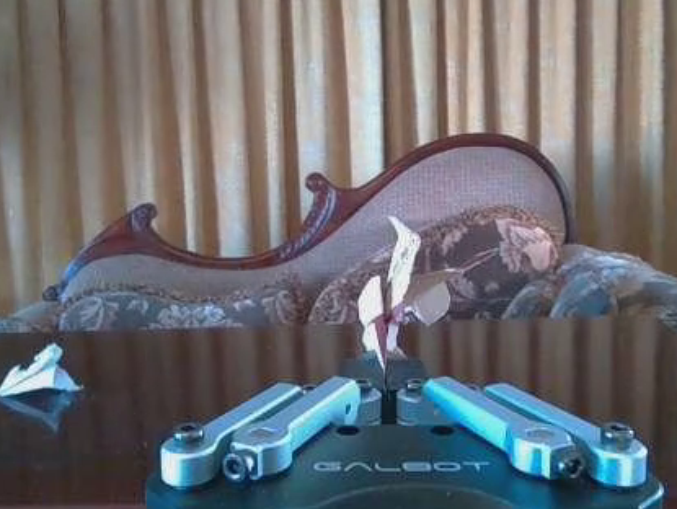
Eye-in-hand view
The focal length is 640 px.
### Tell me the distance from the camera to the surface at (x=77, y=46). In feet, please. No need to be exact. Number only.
8

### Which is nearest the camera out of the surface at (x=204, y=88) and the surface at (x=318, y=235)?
surface at (x=318, y=235)

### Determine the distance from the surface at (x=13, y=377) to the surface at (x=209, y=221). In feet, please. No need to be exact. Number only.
6

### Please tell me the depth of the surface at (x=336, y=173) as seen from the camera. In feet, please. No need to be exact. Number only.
8

